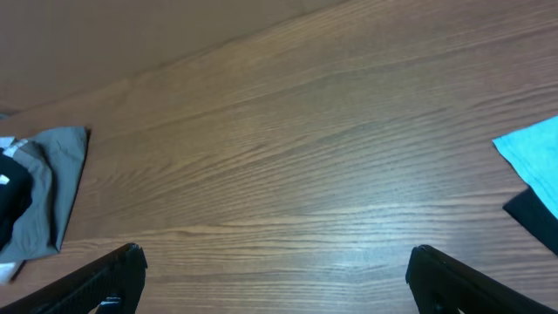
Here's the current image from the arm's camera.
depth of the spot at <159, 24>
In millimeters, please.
approximately 537 mm
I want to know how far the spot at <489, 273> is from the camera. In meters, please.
approximately 0.299 m
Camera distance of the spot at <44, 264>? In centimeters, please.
approximately 53.9 cm
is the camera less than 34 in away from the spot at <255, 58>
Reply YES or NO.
YES
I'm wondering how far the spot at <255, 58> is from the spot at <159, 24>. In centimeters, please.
approximately 19.4 cm
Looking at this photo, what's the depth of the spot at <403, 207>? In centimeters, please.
approximately 35.3 cm
